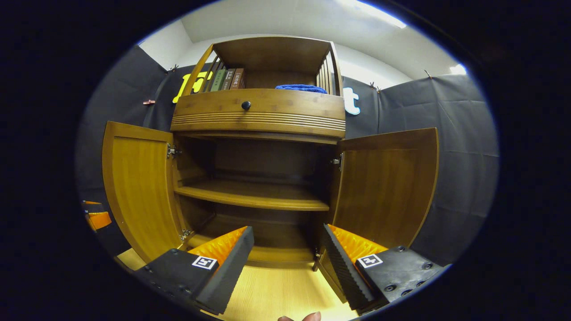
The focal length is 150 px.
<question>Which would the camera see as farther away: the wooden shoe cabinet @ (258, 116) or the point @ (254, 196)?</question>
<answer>point @ (254, 196)</answer>
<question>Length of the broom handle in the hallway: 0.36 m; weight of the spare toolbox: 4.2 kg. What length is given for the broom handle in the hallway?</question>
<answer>0.36 m</answer>
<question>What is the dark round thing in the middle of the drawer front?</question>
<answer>It is a drawer knob.</answer>
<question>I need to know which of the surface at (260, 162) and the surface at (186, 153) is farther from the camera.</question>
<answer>surface at (260, 162)</answer>
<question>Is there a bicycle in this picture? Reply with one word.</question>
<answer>No</answer>
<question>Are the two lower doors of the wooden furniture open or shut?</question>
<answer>Both are open.</answer>
